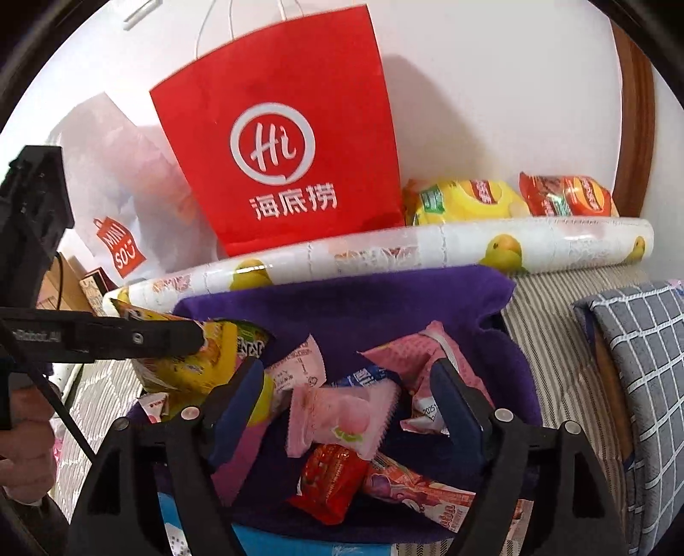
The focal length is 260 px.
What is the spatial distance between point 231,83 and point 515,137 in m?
0.37

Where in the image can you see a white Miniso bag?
[119, 205]

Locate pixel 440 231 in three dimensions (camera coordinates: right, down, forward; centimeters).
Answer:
(8.5, -5.4, 22.6)

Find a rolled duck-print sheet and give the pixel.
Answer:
[427,252]

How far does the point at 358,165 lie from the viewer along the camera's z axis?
0.23m

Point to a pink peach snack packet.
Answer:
(342, 419)

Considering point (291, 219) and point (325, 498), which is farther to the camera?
point (291, 219)

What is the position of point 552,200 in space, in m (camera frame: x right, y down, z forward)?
(0.281, -0.124, 0.263)

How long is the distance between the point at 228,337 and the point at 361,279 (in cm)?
12.9

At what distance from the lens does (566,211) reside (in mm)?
257

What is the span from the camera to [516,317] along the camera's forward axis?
21.6cm

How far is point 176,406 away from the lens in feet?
0.42

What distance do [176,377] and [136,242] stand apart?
0.845 feet

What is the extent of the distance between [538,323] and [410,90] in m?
0.32

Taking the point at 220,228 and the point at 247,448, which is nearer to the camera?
the point at 247,448

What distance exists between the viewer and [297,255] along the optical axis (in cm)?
24.4

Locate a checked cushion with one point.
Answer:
[641,364]

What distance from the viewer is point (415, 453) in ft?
0.47

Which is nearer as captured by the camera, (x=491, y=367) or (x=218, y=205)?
(x=491, y=367)

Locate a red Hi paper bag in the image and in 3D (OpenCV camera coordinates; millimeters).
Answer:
(278, 141), at (-63, -137, 208)

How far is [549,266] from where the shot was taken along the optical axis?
0.22 m

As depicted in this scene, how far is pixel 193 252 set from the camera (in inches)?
12.08
